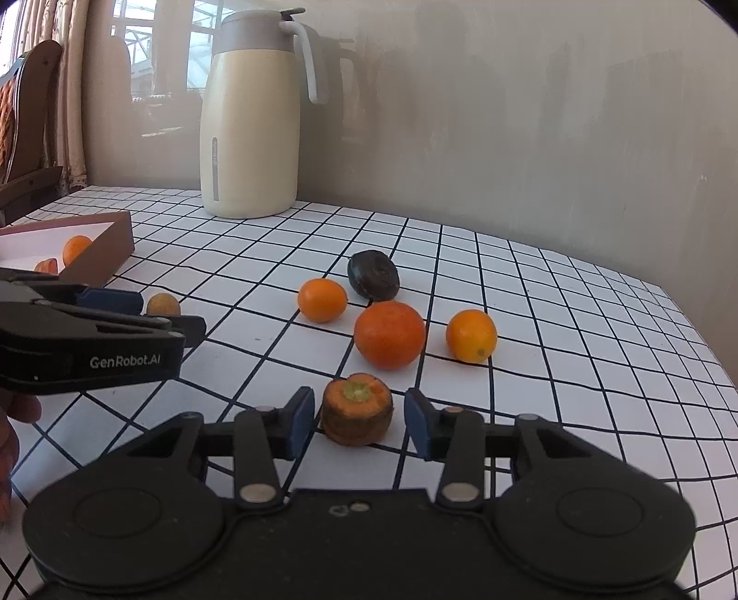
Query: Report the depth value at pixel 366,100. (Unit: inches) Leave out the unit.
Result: 16.2
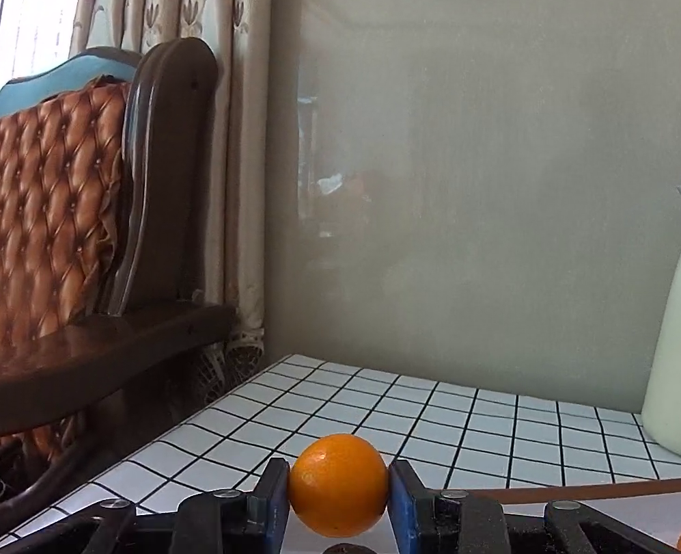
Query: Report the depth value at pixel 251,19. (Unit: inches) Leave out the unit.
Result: 23.6
